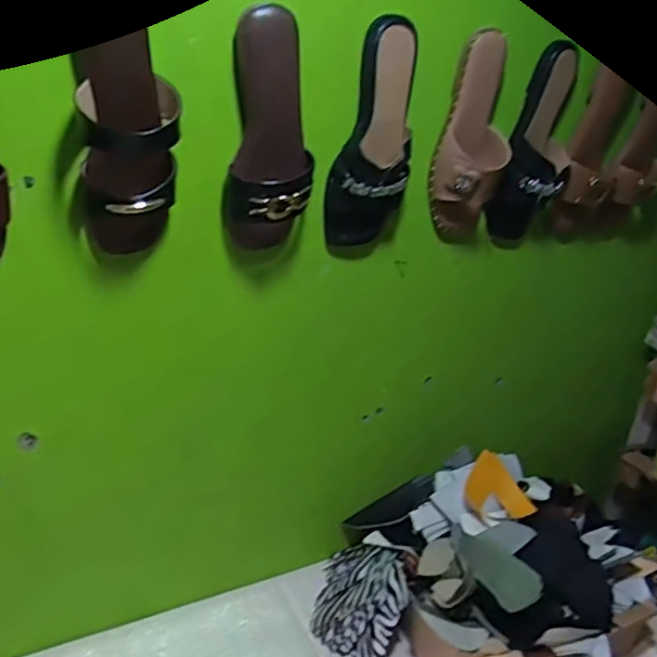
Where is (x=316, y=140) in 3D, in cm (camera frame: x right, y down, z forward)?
(-1.5, -24.1, 81.0)

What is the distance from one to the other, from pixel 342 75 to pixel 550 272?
0.537 m

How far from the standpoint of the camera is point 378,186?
0.701 metres

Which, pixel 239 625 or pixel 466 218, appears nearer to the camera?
pixel 466 218

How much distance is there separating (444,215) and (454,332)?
561 millimetres

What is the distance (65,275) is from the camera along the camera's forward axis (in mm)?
647

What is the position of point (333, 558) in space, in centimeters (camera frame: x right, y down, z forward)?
(0.8, 36.6, 100.8)

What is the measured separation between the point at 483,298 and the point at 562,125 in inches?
17.75

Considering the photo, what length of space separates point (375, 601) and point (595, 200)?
62.3 cm

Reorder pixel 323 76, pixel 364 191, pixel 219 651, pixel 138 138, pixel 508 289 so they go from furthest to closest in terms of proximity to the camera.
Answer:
pixel 508 289 > pixel 219 651 > pixel 323 76 > pixel 364 191 > pixel 138 138

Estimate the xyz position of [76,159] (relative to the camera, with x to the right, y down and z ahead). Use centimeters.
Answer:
(-23.5, -15.8, 58.8)

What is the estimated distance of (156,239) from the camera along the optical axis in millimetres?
677

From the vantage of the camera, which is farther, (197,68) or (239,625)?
(239,625)

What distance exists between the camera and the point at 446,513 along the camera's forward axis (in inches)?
36.71

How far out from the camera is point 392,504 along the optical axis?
1031 millimetres

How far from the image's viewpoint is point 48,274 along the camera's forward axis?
2.101 feet

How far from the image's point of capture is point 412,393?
4.529ft

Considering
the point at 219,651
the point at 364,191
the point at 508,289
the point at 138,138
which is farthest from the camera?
the point at 508,289

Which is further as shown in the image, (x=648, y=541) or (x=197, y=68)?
(x=648, y=541)

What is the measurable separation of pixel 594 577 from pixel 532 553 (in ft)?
0.288

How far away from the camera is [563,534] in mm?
862

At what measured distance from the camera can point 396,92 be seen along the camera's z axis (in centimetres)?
67.9

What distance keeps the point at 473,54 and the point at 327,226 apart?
252 mm
